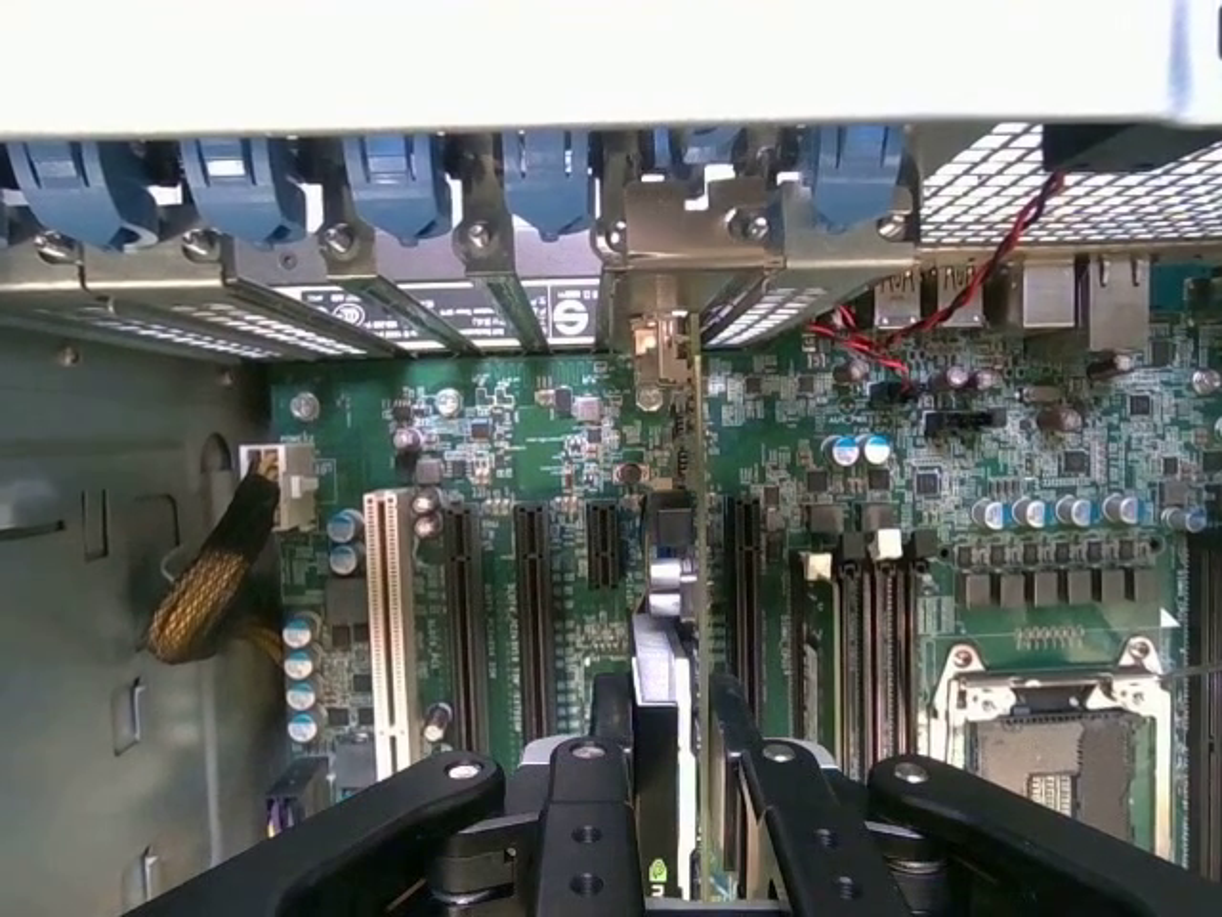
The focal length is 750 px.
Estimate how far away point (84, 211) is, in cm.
9.6
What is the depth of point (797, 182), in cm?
10.6
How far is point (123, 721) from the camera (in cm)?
15.9
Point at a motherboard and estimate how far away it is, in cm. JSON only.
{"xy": [951, 562], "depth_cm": 22.6}
